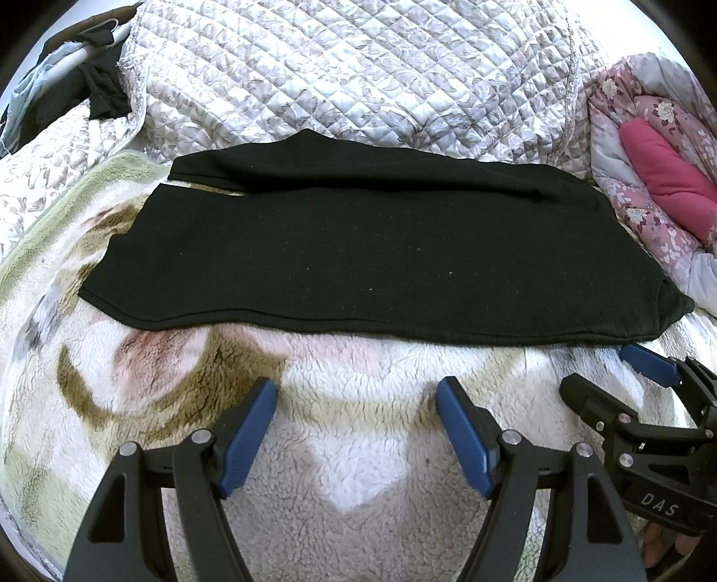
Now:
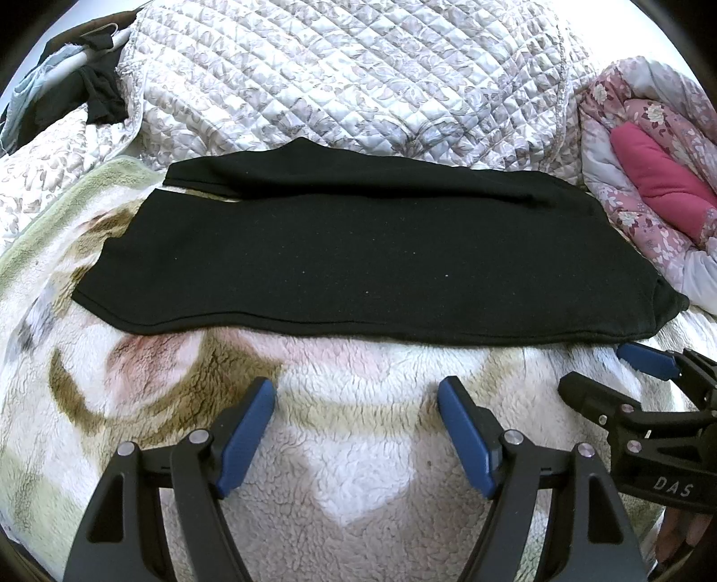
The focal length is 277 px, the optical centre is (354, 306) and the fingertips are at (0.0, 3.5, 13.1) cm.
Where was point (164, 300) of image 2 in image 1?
[171, 296]
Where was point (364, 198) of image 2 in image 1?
[370, 188]
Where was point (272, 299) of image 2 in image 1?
[277, 294]
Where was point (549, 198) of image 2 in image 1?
[555, 193]
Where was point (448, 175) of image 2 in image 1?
[455, 168]
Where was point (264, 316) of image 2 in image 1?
[268, 313]
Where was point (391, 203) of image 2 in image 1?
[397, 193]
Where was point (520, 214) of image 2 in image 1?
[525, 209]
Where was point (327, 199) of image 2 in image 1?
[332, 189]
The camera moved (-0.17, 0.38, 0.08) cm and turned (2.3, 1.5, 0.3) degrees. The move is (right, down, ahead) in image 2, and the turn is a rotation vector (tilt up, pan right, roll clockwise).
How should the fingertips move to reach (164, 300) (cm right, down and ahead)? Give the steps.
Same point in image 1: (171, 296)
Lens distortion: too large to triangulate
Estimated depth ≈ 14.0 cm
Right of the camera ≈ -11.6 cm
Down from the camera ≈ -0.4 cm
Offset = (right, down, depth) - fingertips = (-11.6, -0.4, 14.0) - (0.0, 3.5, 13.1) = (-11.6, -3.9, 0.9) cm
Would the fingertips close on that exact spot? no
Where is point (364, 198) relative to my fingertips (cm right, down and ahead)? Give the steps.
Same point in image 1: (370, 188)
Lens distortion: small
Corrected for the turn = (370, 188) rotated by (-2.3, -1.5, -0.3) degrees = (362, 201)
Parallax in y = 201 - 198 = 3 px, too small to triangulate
Estimated depth ≈ 21.1 cm
Right of the camera ≈ 0.8 cm
Down from the camera ≈ -8.7 cm
Offset = (right, down, depth) - fingertips = (0.8, -8.7, 21.1) - (0.0, 3.5, 13.1) = (0.8, -12.2, 8.0) cm
Would the fingertips close on that exact spot? no
